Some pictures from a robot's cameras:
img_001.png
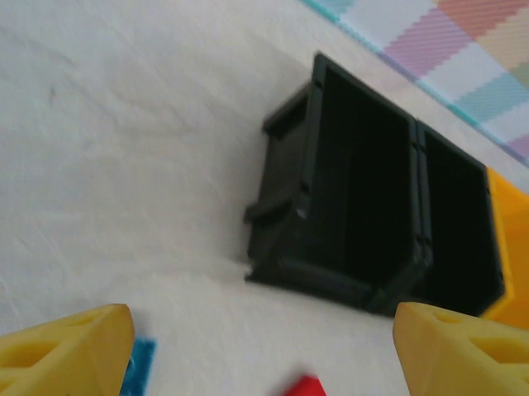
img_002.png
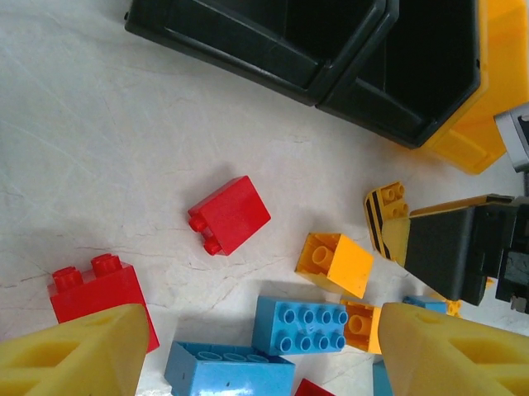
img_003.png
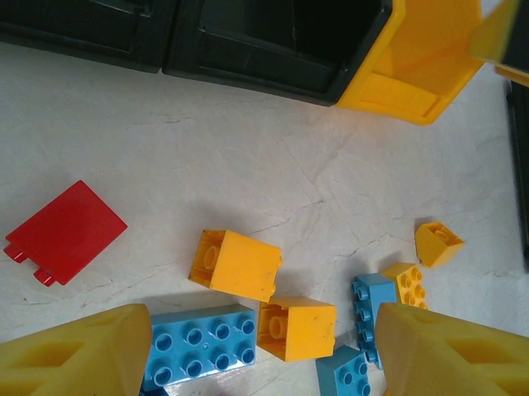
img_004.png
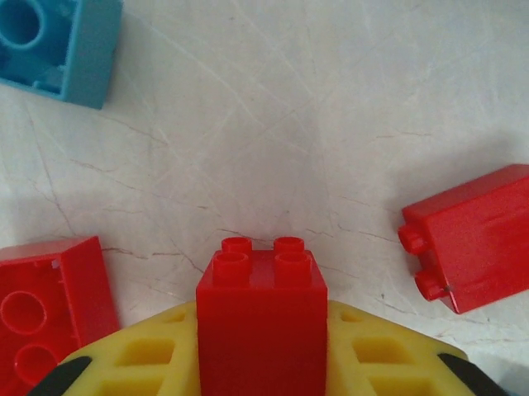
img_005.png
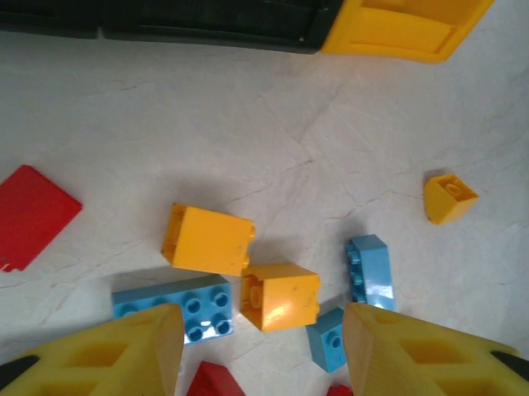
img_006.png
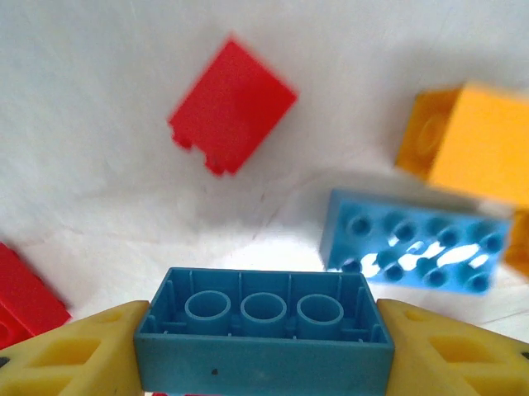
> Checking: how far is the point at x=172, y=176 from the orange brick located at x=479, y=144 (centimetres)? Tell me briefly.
Roughly 11.2 centimeters.
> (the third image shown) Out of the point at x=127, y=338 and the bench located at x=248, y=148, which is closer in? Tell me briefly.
the point at x=127, y=338
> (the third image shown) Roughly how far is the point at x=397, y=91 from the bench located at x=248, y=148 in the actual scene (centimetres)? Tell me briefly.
Estimated: 12.5 centimeters.
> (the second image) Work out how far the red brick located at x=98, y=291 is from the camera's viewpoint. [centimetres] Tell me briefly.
It's about 13.5 centimeters away.
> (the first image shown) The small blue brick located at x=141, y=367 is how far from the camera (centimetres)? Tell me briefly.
About 18.0 centimeters from the camera.
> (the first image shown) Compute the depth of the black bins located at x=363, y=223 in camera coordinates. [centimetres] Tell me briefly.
30.0 centimeters, roughly.
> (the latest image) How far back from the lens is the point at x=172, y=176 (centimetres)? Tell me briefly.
Estimated at 13.8 centimeters.
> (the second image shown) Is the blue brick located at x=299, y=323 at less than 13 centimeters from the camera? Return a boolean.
False
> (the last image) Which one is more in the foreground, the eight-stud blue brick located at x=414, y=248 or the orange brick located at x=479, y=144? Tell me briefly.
The orange brick is closest.
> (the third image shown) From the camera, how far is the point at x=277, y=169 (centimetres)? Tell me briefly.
The depth is 23.3 centimeters.
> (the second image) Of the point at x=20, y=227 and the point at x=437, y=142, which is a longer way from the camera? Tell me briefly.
The farther one is the point at x=437, y=142.
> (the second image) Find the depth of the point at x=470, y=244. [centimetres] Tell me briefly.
Roughly 19.8 centimeters.
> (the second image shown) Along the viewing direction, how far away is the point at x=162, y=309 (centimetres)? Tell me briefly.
I'd estimate 17.4 centimeters.
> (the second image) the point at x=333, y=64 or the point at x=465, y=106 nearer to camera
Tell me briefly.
The point at x=333, y=64 is closer to the camera.
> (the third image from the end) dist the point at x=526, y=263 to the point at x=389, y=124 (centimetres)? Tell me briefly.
Close to 5.4 centimeters.
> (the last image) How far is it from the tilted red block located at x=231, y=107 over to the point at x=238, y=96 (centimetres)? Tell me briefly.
Looks like 0.4 centimeters.
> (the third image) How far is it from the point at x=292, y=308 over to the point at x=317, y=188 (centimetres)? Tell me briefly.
My estimate is 9.8 centimeters.
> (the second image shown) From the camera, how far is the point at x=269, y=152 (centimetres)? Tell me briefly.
22.3 centimeters, roughly.
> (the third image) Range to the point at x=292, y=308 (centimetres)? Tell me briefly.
About 19.2 centimeters from the camera.
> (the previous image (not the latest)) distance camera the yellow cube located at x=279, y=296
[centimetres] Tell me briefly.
Its depth is about 18.9 centimeters.
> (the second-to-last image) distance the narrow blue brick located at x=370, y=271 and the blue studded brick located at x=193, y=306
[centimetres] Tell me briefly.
Best guess: 12.3 centimeters.
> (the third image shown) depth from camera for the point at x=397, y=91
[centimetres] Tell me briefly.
About 24.6 centimeters from the camera.
